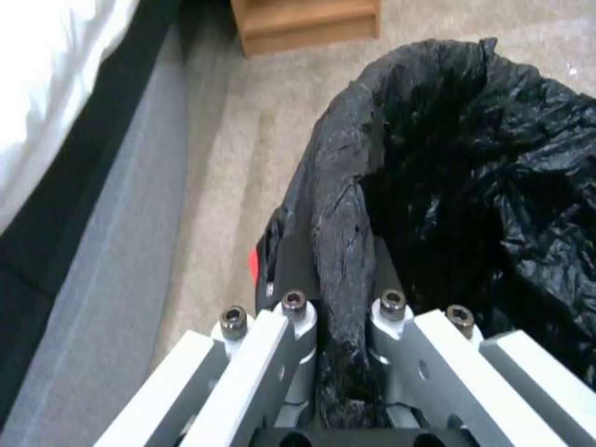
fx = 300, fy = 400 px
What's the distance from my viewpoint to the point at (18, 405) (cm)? 35.4
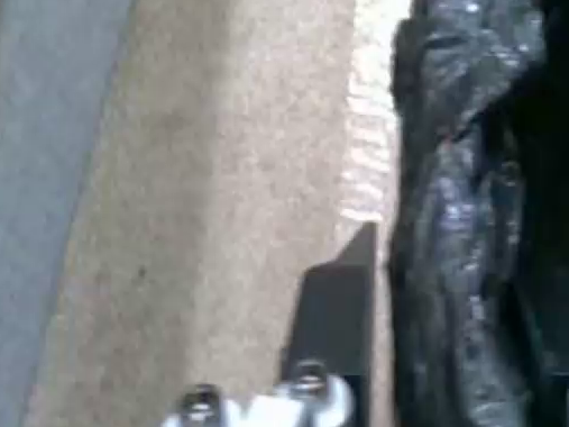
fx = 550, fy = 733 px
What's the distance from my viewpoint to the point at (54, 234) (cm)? 39.6
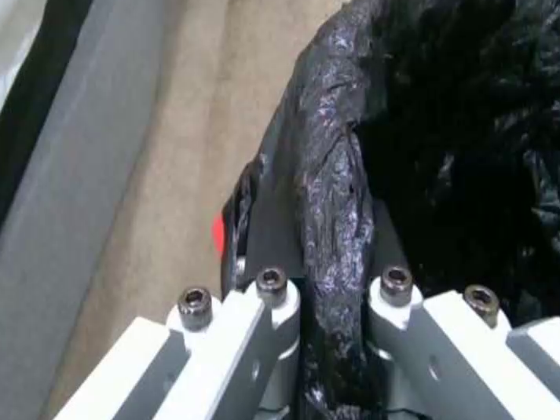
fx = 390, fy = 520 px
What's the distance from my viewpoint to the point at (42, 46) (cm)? 49.8
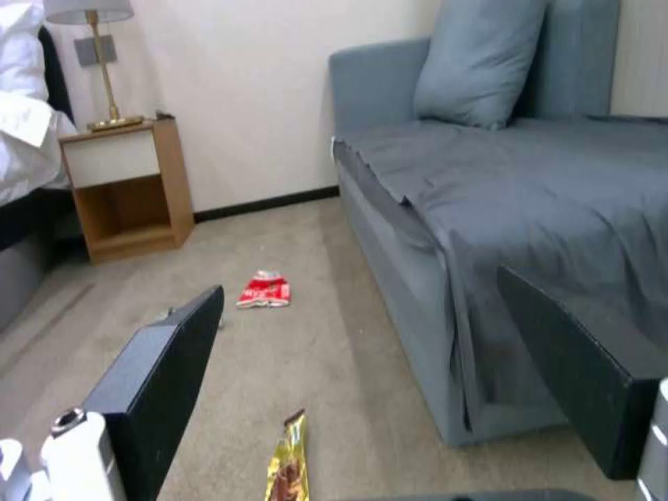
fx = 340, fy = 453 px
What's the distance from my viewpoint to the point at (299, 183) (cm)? 192.3
